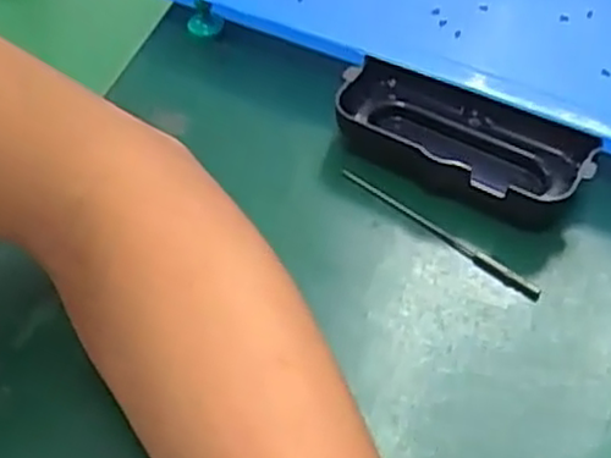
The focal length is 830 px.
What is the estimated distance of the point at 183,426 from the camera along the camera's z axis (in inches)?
9.90

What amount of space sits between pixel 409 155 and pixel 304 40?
0.291 feet

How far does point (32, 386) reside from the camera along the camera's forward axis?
31.0cm

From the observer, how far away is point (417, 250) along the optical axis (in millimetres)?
347

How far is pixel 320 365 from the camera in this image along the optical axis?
247mm

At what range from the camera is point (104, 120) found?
0.947ft

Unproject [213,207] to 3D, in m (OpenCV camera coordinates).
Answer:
(-0.031, -0.007, 0.278)

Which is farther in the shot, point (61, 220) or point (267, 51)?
point (267, 51)

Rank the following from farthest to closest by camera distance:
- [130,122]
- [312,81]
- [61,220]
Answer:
[312,81] > [130,122] > [61,220]

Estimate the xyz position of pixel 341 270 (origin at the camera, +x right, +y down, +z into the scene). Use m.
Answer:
(0.015, 0.017, 0.344)

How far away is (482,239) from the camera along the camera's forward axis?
34.8 centimetres

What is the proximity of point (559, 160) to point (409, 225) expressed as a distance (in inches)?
2.91

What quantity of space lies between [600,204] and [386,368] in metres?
0.13

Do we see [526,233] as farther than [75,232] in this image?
Yes

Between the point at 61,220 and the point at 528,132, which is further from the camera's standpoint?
the point at 528,132

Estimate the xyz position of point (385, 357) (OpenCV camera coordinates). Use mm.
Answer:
(30, 48, 315)

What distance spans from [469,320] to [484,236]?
4.2cm

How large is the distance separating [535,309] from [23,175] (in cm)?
19.8

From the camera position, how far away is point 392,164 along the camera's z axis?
36.6 cm

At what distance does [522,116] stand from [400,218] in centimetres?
6.9

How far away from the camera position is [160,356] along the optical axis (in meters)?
0.26

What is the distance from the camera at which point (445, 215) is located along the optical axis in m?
0.36

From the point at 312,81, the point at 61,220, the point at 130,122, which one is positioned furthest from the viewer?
the point at 312,81
